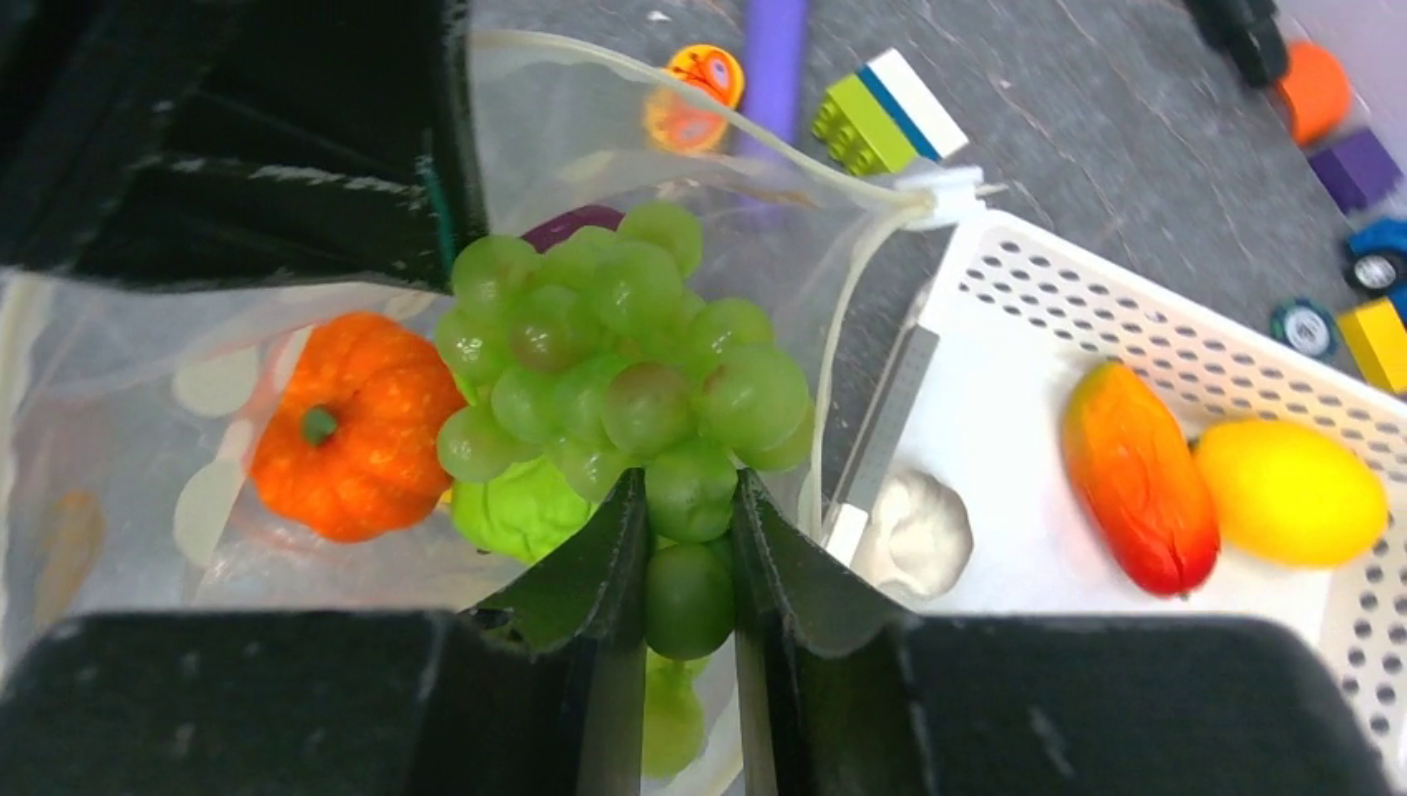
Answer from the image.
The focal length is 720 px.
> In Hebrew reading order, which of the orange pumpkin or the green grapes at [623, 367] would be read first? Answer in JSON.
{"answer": "the green grapes"}
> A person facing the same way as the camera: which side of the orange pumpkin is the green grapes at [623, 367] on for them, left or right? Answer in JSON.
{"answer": "right"}
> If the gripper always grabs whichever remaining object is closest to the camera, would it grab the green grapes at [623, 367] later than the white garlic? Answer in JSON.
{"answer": "no"}
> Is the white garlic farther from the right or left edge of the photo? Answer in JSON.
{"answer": "left"}
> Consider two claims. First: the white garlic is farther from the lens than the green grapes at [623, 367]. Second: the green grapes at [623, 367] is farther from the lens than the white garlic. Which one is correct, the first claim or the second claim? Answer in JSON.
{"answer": "the first claim"}
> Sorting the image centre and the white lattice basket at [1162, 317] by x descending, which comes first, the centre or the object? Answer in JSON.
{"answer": "the object"}
